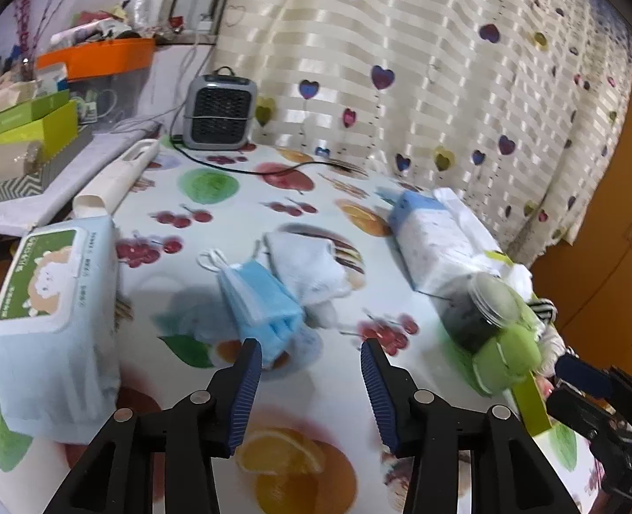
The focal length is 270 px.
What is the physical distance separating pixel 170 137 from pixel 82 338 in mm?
464

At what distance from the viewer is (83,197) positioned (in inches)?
7.73

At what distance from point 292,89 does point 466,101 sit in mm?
459

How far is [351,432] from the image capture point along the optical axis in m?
0.156

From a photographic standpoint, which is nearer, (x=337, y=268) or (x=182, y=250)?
(x=337, y=268)

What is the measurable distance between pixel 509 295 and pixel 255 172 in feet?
1.275

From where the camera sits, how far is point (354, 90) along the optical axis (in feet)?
1.801

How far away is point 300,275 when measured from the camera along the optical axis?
0.202m

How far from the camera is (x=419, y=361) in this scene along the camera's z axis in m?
0.219

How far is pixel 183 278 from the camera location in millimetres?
213

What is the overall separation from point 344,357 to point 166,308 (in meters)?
0.148

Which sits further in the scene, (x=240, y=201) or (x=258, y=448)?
(x=240, y=201)

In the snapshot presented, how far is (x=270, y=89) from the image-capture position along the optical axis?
0.508 meters

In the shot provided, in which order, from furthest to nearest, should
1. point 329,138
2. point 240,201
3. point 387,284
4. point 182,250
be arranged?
1. point 329,138
2. point 240,201
3. point 387,284
4. point 182,250

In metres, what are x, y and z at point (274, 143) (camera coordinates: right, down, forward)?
(-0.095, -0.268, 0.591)

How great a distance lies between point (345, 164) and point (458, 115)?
0.381 metres

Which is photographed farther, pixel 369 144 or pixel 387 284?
pixel 369 144

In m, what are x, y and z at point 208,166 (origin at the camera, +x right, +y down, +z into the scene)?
(-0.164, -0.142, 0.376)

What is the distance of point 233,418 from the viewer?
0.220 ft

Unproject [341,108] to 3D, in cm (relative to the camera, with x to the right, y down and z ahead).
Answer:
(6.0, -34.8, 56.1)

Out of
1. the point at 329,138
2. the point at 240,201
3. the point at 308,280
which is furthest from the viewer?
the point at 329,138

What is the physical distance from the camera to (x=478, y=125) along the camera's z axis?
0.584 meters

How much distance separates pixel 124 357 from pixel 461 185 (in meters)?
0.854
